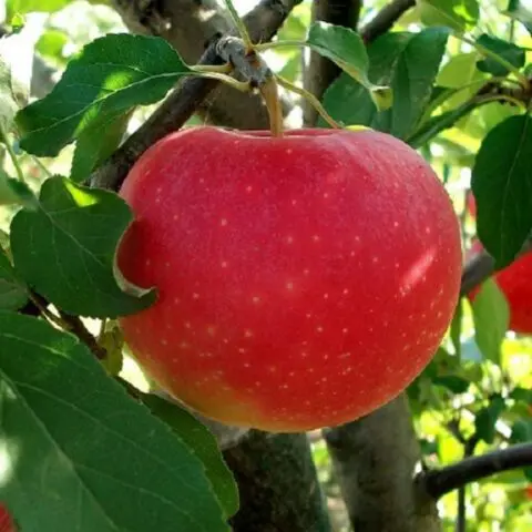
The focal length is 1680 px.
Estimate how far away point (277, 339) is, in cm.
39.4
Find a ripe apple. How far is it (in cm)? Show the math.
Location: (287, 270)
Edges: (121, 267), (457, 277)
Size in the image = √((457 - 121)² + (277 - 267)²) = 336 px
Actual size ≈ 8.0 cm
Depth = focal length × actual size / size in the image = 1680 × 8.0 / 336 = 40.0 cm
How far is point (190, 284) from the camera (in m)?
0.394
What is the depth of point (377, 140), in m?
0.417
